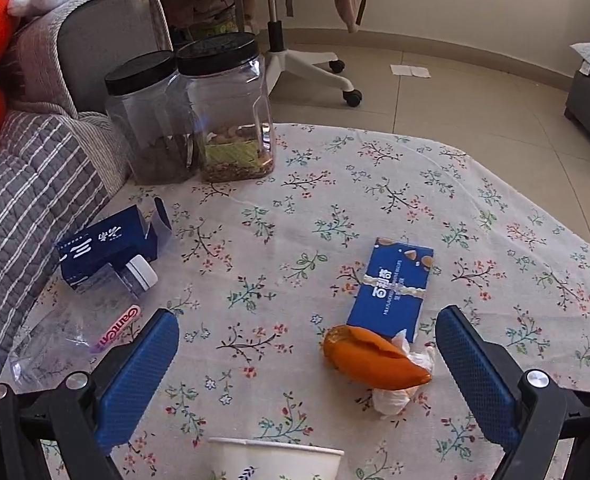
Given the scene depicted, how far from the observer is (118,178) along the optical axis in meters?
0.405

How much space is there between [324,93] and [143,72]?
36.14 inches

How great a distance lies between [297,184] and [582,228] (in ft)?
2.597

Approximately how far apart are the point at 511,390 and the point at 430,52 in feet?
5.773

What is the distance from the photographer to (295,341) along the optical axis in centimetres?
25.8

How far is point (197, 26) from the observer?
4.034 feet

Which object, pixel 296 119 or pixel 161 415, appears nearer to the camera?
pixel 161 415

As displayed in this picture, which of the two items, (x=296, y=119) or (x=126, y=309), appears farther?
(x=296, y=119)

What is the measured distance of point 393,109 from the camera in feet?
3.293

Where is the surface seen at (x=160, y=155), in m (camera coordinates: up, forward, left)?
(0.105, 0.377, 0.171)

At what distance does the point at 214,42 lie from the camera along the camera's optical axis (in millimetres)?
311

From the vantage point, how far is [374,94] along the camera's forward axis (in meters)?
1.083

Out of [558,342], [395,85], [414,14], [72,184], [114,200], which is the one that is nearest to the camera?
[558,342]

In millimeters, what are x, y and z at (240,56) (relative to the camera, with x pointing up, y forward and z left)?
(185, 289, 57)

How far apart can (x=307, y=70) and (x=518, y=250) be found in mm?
956

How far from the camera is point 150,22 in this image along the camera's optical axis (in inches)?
15.26

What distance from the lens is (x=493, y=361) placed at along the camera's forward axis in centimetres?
7.4

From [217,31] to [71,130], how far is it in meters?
1.280

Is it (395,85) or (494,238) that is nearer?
(494,238)

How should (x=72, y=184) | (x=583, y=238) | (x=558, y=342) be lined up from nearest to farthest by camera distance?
(x=558, y=342), (x=72, y=184), (x=583, y=238)

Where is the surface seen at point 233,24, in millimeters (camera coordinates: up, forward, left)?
(1064, 1341, 316)

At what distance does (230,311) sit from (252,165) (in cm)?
18.5

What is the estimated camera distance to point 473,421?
0.192m
